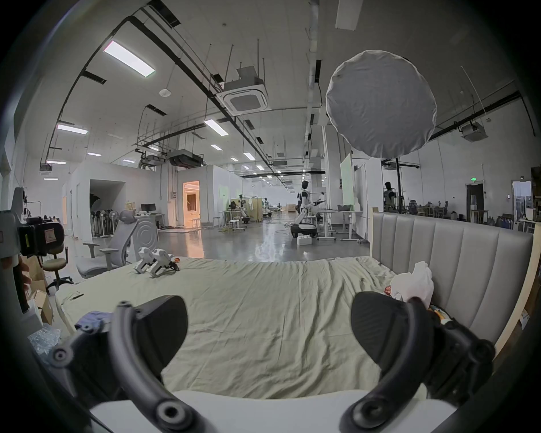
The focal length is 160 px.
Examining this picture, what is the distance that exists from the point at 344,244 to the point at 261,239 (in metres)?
2.215

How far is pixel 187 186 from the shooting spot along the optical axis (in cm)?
718.1

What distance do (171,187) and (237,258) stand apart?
6.061 meters

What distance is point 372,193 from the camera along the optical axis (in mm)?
2738

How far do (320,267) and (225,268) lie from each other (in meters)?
0.650

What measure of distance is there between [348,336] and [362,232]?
363.1cm

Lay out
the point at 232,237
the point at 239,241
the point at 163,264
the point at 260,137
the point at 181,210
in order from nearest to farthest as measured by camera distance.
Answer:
1. the point at 163,264
2. the point at 239,241
3. the point at 232,237
4. the point at 181,210
5. the point at 260,137

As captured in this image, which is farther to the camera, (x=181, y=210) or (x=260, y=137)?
(x=260, y=137)

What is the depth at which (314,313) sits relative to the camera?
0.546 meters

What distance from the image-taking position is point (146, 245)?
2.334 metres

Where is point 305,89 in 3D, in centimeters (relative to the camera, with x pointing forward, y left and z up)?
(447.5, -119.2, 441.3)

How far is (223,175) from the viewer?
7.439m

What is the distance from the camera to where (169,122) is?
18.207ft

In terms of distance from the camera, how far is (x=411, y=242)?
59.9 centimetres

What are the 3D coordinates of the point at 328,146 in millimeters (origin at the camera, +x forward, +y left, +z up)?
(5566, -2174, 2656)

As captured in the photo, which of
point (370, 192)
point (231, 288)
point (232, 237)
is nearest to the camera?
point (231, 288)

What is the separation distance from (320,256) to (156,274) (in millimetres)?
2521

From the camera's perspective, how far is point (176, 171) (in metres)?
7.110

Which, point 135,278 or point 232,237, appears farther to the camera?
point 232,237

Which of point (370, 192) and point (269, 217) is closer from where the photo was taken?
point (370, 192)

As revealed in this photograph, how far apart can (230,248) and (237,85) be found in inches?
141.53

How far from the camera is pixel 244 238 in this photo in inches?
185.92

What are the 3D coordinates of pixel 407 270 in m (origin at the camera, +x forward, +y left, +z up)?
(0.613, -0.703, -0.277)
